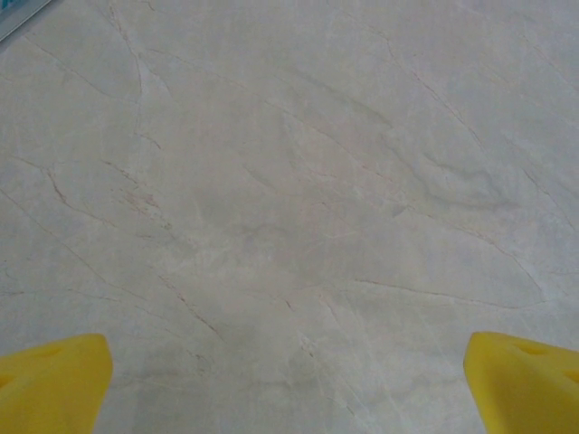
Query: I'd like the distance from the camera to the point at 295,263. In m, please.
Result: 0.195
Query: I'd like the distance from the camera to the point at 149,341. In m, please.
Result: 0.171
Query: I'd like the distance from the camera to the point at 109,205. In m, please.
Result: 0.190
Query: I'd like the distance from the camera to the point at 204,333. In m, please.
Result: 0.176
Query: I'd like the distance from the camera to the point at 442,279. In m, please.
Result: 0.205
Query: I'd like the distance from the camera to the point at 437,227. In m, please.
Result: 0.216
